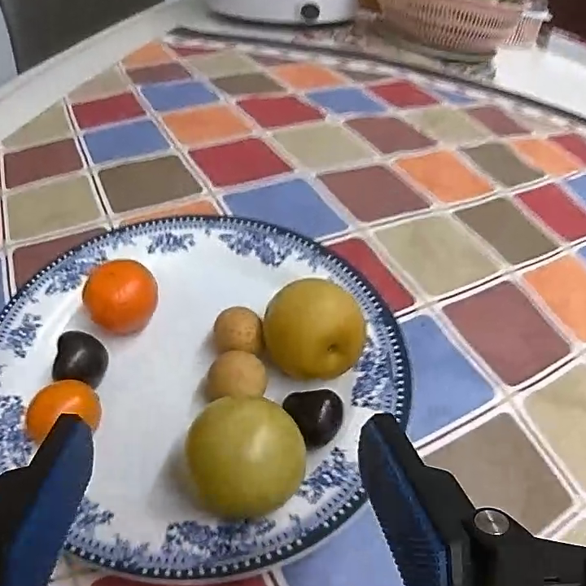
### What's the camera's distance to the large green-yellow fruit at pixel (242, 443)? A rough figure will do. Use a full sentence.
The large green-yellow fruit at pixel (242, 443) sits 7 inches from the camera.

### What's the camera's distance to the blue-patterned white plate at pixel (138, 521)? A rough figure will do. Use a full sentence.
The blue-patterned white plate at pixel (138, 521) sits 7 inches from the camera.

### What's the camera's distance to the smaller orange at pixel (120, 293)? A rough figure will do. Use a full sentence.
The smaller orange at pixel (120, 293) sits 10 inches from the camera.

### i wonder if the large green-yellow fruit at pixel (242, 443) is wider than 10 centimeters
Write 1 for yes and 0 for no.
0

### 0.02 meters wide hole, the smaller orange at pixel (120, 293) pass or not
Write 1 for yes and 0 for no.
0

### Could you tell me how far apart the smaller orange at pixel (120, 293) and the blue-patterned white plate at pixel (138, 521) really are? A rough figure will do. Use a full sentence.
The straight-line distance between the smaller orange at pixel (120, 293) and the blue-patterned white plate at pixel (138, 521) is 4 inches.

